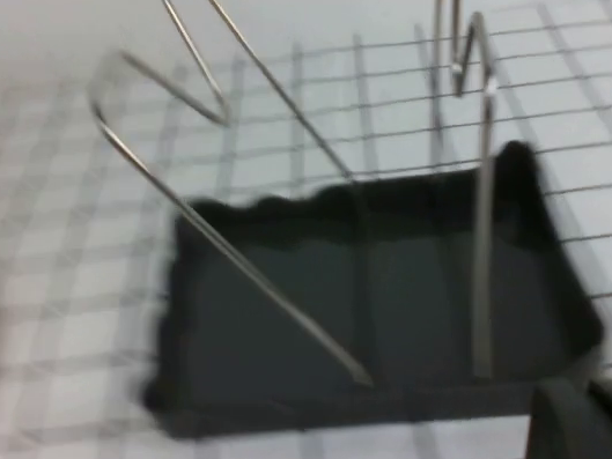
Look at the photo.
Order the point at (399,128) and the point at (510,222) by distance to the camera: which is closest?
point at (510,222)
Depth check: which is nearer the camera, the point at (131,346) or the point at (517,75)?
point at (131,346)
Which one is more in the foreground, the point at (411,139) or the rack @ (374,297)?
rack @ (374,297)
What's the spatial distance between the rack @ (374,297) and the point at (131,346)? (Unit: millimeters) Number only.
130
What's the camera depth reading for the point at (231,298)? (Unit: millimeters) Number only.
377
